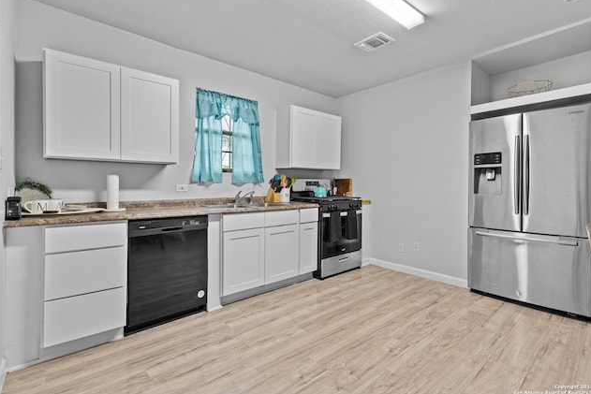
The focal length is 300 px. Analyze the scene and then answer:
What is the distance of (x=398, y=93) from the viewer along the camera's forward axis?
13.8ft

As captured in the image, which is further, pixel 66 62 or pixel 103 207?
pixel 103 207

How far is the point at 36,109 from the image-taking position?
2.47 metres

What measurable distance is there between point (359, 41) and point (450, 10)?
82cm

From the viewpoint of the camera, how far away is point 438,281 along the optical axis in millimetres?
3762

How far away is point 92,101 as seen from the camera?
2435 millimetres

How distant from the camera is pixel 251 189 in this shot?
3.99 m

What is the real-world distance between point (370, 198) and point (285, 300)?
2185mm

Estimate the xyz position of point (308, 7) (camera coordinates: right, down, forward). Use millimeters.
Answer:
(107, -1547, 2478)

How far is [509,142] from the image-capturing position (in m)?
3.08

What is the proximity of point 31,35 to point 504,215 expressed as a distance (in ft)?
15.1

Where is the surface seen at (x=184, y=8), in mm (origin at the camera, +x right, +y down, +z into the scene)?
(-934, -1576, 2532)

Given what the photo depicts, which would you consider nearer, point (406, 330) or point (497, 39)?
point (406, 330)

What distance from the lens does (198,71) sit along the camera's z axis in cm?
344

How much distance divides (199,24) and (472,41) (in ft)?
8.78

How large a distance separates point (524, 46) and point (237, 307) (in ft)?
12.7

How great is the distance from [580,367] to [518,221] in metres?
1.41

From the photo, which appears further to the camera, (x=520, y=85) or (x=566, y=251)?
(x=520, y=85)

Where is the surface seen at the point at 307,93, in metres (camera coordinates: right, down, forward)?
(0.19, -1.61, 4.68)

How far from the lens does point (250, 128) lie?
3934 mm

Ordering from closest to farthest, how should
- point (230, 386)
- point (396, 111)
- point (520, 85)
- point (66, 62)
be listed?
point (230, 386), point (66, 62), point (520, 85), point (396, 111)

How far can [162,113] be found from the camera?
9.25ft

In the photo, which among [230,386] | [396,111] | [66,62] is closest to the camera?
[230,386]
